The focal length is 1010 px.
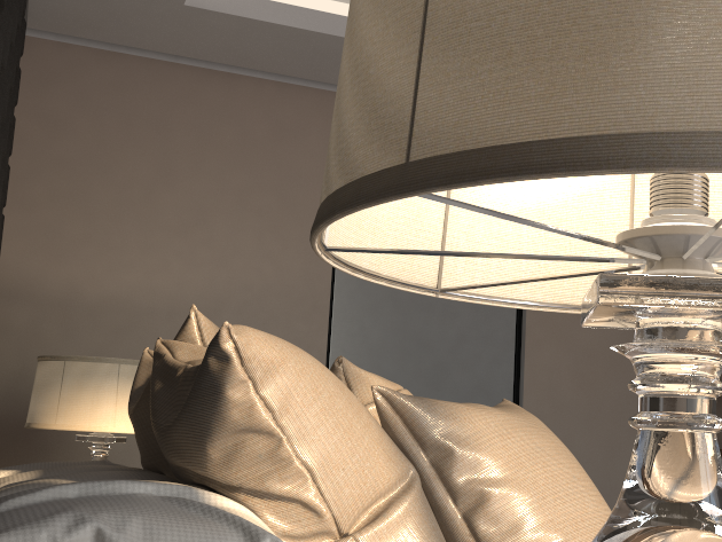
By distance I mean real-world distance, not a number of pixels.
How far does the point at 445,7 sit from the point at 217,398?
966 millimetres

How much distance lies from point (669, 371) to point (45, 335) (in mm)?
3926

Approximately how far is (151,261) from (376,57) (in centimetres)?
396

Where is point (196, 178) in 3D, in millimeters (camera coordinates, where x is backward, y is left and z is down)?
(-4507, 716, -406)

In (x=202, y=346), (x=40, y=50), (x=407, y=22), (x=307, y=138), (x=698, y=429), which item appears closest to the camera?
(x=407, y=22)

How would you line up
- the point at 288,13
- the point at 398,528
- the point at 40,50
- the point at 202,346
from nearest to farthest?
1. the point at 398,528
2. the point at 202,346
3. the point at 288,13
4. the point at 40,50

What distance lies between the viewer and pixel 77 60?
14.5ft

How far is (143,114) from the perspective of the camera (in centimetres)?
448

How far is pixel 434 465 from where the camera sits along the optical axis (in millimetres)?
1570

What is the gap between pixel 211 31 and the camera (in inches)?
164

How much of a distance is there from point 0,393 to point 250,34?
1.76m

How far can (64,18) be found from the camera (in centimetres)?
417

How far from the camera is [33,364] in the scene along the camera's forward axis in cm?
420

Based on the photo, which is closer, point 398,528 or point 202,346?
point 398,528

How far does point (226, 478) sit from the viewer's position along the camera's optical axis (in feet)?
4.68

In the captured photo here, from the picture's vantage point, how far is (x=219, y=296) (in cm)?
446

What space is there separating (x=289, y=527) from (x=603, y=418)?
3.80m

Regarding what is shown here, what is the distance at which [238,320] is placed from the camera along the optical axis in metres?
4.48

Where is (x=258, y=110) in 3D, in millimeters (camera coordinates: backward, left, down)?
(-4640, 459, -726)

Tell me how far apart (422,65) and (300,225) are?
414 cm

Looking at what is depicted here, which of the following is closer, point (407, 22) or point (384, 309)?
point (407, 22)

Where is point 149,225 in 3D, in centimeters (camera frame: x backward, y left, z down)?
(-442, 90, -19)
